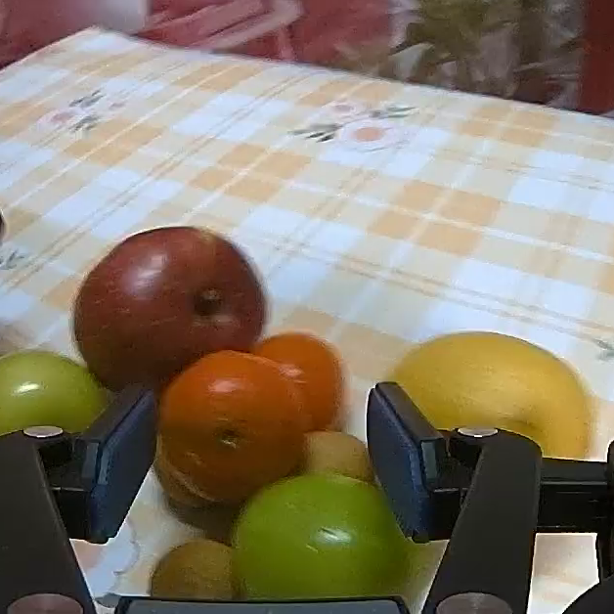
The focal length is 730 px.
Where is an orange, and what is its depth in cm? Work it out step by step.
Location: (307, 354)
Opposite edges: (282, 334), (337, 416)
Apparent span = sqrt((337 - 282)**2 + (416 - 334)**2) = 99 px
Actual span ~ 3.1 cm
Distance = focal length * actual span / apparent span = 730 * 3.1 / 99 = 22.9 cm
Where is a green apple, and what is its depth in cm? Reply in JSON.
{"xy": [25, 389], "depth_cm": 20.4}
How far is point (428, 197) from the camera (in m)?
0.336
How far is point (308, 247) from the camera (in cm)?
31.7
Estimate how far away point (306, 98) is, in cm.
44.8
